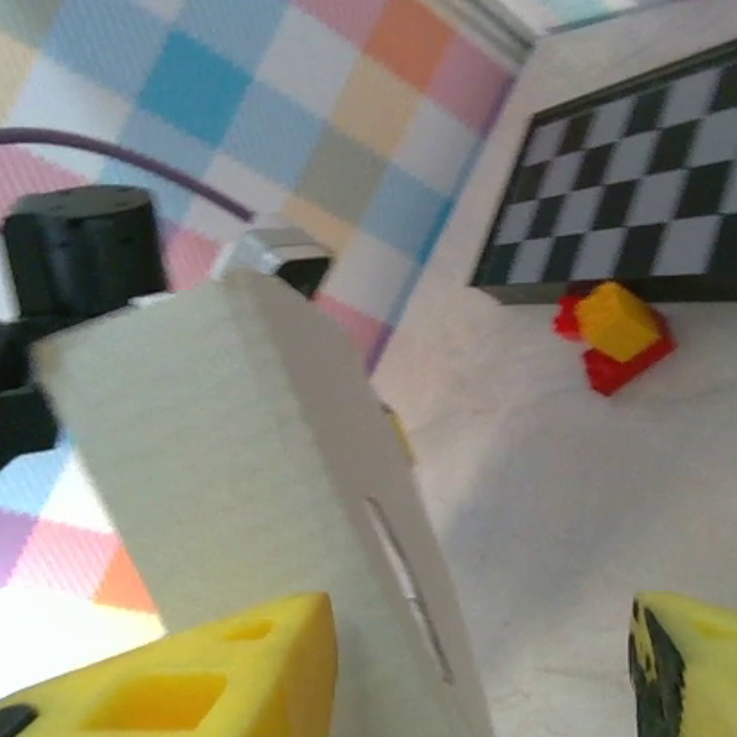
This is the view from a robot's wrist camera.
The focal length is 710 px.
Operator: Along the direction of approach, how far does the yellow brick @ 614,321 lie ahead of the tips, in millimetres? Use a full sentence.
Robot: The along-axis distance from the fingertips to the yellow brick @ 614,321 works out to 346 mm.
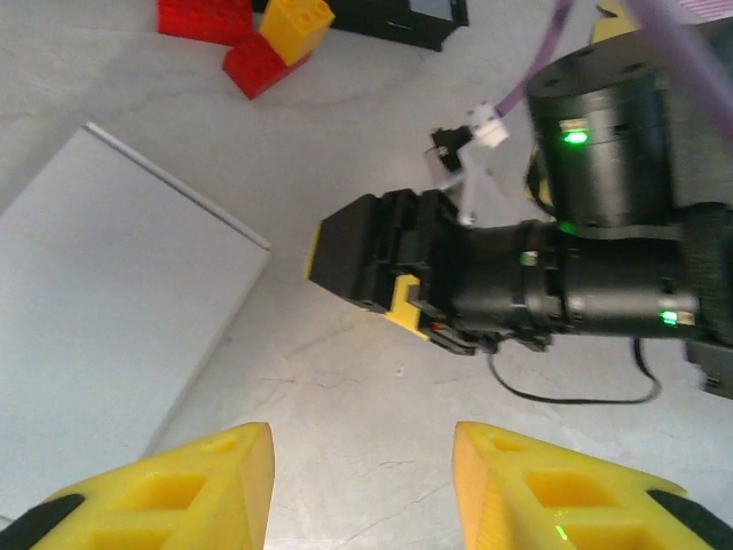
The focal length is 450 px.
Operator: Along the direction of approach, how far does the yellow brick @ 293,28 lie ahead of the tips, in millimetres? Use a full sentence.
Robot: The along-axis distance from the fingertips to the yellow brick @ 293,28 works out to 274 mm.
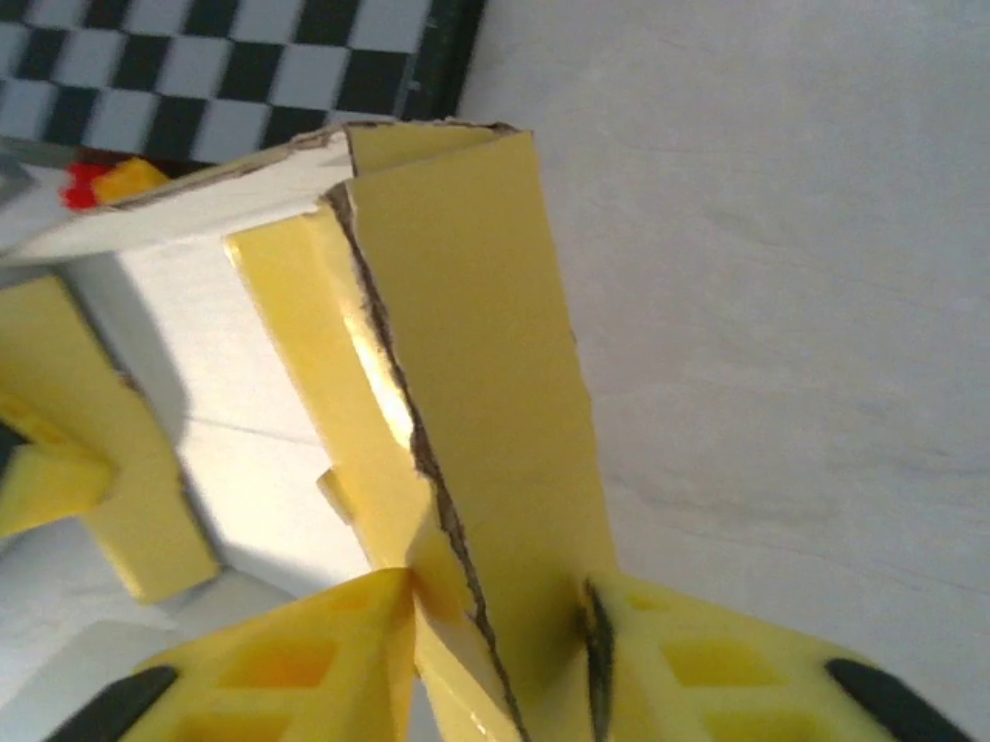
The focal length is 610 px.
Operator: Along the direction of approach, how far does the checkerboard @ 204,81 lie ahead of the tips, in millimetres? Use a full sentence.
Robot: The along-axis distance from the fingertips to the checkerboard @ 204,81 works out to 334 mm.
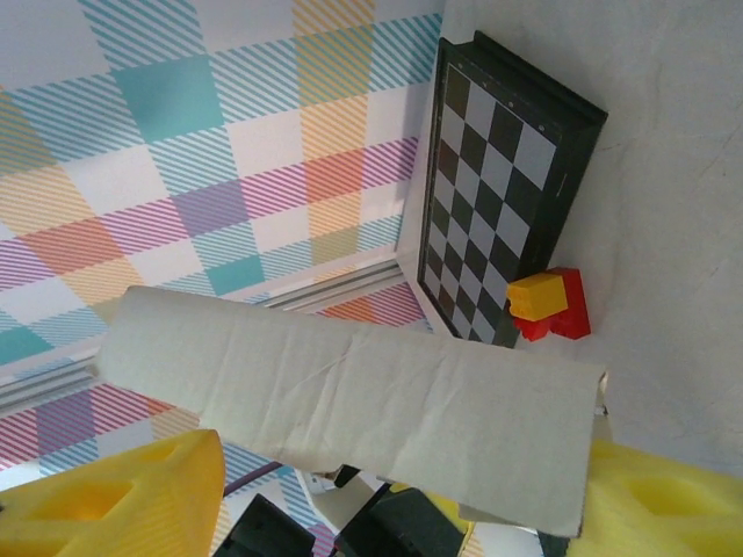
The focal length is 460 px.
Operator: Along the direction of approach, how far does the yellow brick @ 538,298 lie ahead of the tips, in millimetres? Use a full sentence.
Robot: The along-axis distance from the fingertips to the yellow brick @ 538,298 works out to 289 mm.
